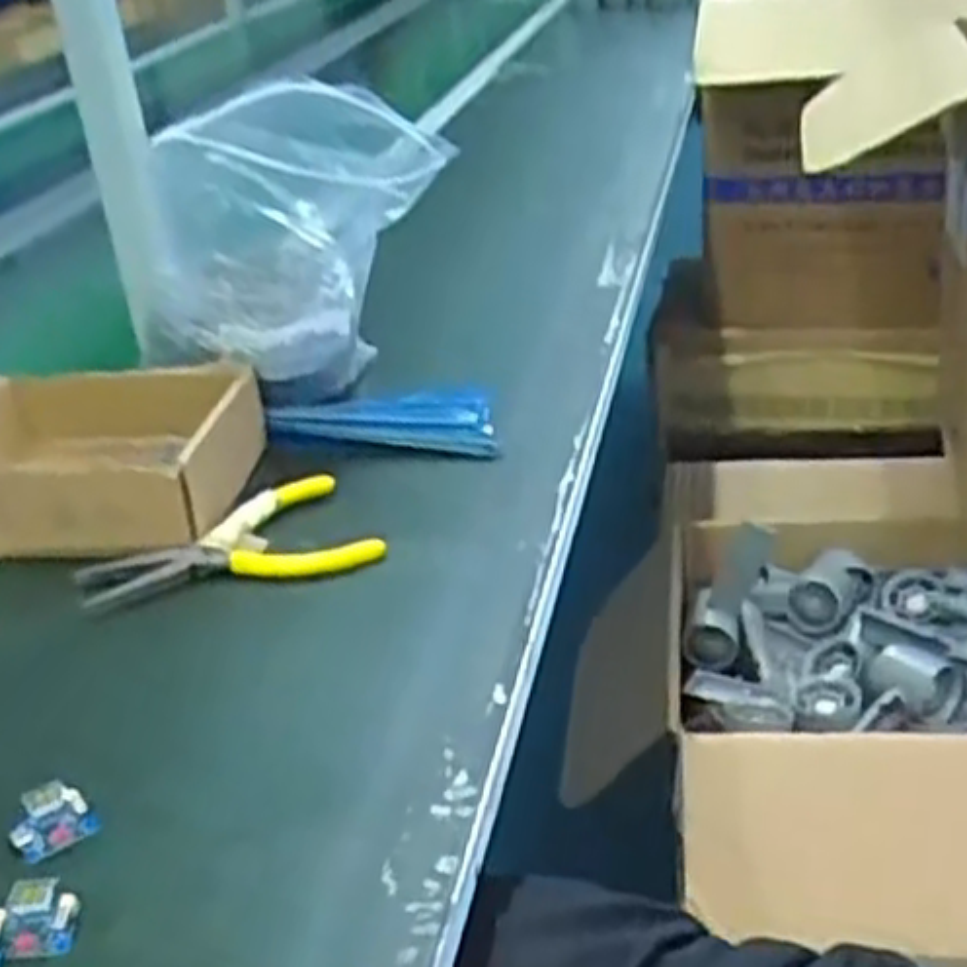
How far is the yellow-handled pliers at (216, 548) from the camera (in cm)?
69.8
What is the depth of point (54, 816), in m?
0.503
